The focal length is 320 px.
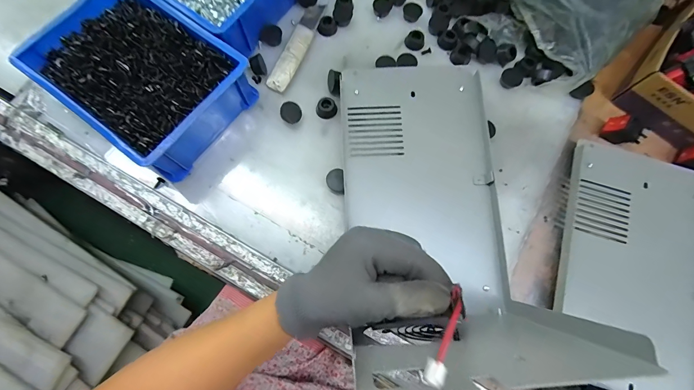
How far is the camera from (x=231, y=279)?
32.3cm

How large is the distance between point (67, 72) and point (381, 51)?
0.336 m

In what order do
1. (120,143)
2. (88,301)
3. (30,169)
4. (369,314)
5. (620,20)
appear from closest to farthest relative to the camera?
1. (369,314)
2. (120,143)
3. (620,20)
4. (88,301)
5. (30,169)

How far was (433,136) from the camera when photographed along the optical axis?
1.133 feet

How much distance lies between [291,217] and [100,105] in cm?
21.3

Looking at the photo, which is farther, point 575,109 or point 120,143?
point 575,109

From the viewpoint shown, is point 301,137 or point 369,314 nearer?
point 369,314

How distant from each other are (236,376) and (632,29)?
0.532 m

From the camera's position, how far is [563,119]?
37.2 cm

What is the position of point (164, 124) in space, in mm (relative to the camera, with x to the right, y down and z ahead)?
(-175, -68, 303)

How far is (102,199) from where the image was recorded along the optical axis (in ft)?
1.110

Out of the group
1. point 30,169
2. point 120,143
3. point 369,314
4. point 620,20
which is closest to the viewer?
point 369,314

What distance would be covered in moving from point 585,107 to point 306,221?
35.7 cm

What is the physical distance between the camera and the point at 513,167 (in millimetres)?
360

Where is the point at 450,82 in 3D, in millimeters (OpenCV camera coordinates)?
(117, -127, 357)

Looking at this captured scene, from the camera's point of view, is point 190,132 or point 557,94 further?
point 557,94

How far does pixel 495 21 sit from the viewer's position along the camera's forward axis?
379 millimetres

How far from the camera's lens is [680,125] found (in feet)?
1.144

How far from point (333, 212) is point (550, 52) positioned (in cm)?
30.6

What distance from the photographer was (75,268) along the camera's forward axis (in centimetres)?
70.1

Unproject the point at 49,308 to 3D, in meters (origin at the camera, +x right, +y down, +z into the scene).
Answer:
(-0.602, 0.231, 0.640)

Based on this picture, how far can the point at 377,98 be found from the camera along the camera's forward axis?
357 millimetres

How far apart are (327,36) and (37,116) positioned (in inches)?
13.80
